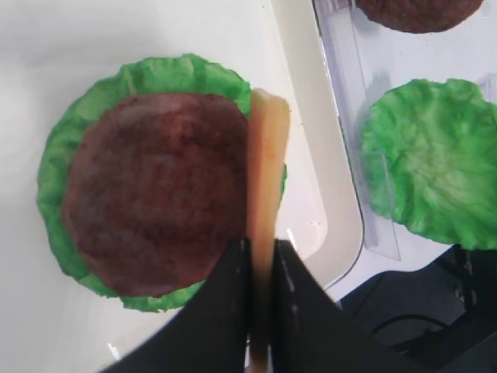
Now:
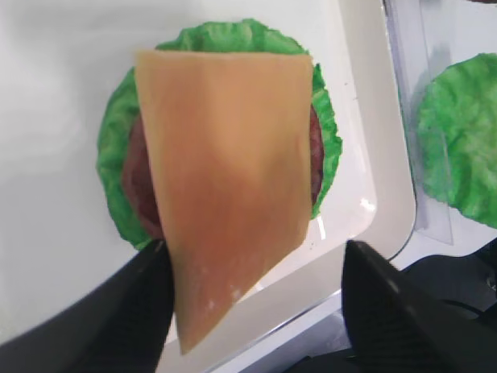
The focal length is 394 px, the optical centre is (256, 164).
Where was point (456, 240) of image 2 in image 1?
[403, 256]
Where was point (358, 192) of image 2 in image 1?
[308, 213]
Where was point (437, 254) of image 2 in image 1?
[390, 270]
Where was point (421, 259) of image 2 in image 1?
[375, 276]
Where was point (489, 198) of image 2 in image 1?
[432, 214]
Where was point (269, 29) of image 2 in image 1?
[210, 63]
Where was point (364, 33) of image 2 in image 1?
[305, 63]
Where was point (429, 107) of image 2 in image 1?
[371, 130]
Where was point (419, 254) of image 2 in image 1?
[373, 271]
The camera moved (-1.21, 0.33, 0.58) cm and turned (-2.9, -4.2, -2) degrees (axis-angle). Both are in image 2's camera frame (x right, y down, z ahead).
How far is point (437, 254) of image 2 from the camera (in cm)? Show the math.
Same point in image 1: (390, 270)
Lens distortion: small
Corrected for the turn = (390, 270) rotated by (2.9, 4.2, 2) degrees = (418, 257)
Disparity in x = 418 - 437 = -19 px
Pixels from centre = 418 - 256 = 162 px
Depth = (focal length · move right - pixels from centre · move ahead) / disparity = (394 · (-1.21) - 162 · 0.58) / (-19) = (-476.74 - 93.96) / (-19) = -570.7 / (-19) = 30.0 cm
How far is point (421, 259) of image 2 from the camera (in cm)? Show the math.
Same point in image 1: (375, 276)
Lens distortion: small
Corrected for the turn = (375, 276) rotated by (2.9, 4.2, 2) degrees = (402, 262)
Disparity in x = 402 - 421 = -19 px
Pixels from centre = 402 - 256 = 146 px
Depth = (focal length · move right - pixels from centre · move ahead) / disparity = (394 · (-1.21) - 146 · 0.58) / (-19) = (-476.74 - 84.68) / (-19) = -561.42 / (-19) = 29.5 cm
